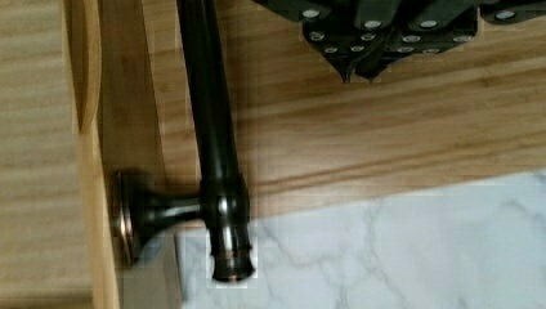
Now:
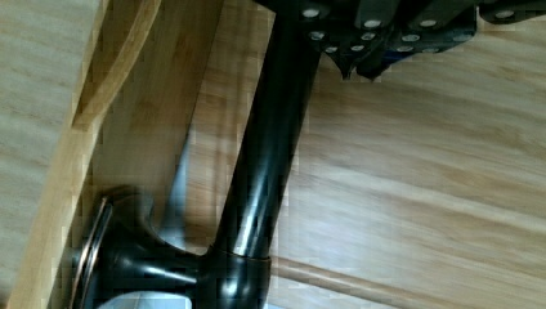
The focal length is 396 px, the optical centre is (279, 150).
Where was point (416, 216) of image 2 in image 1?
[280, 127]
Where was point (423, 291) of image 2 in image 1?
[303, 175]
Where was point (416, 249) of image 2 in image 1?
[288, 148]
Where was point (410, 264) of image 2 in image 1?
[288, 161]
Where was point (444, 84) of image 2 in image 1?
[265, 28]
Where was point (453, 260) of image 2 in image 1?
[315, 146]
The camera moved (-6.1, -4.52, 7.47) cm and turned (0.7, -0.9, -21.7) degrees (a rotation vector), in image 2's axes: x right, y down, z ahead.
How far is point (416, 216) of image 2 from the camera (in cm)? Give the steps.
Match in image 1: (280, 127)
Lens distortion: small
Corrected for the turn = (280, 127) rotated by (-0.7, 0.9, 21.7) degrees = (294, 135)
Disparity in x = 294 − 416 = -122 px
Pixels from centre = 294 − 279 = 15 px
Depth = (focal length × move right − pixels from centre × move ahead) ÷ disparity = (396 × (-6.1) − 15 × 7.47) ÷ (-122) = (-2415.6 − 112.05) ÷ (-122) = -2527.65 ÷ (-122) = 20.7 cm
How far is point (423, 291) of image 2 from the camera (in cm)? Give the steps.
Match in image 1: (303, 175)
Lens distortion: small
Corrected for the turn = (303, 175) rotated by (-0.7, 0.9, 21.7) degrees = (297, 188)
Disparity in x = 297 − 423 = -126 px
Pixels from centre = 297 − 279 = 18 px
Depth = (focal length × move right − pixels from centre × move ahead) ÷ disparity = (396 × (-6.1) − 18 × 7.47) ÷ (-126) = (-2415.6 − 134.46) ÷ (-126) = -2550.06 ÷ (-126) = 20.2 cm
